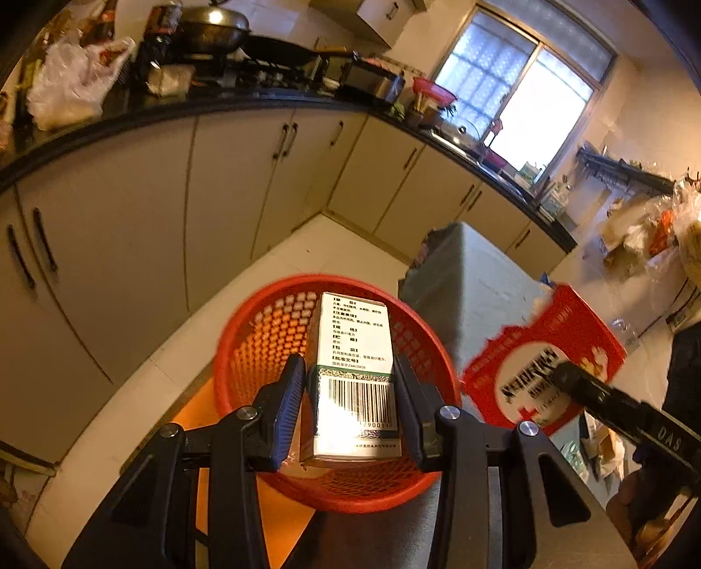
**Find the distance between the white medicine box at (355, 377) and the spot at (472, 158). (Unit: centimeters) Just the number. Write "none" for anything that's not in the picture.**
170.5

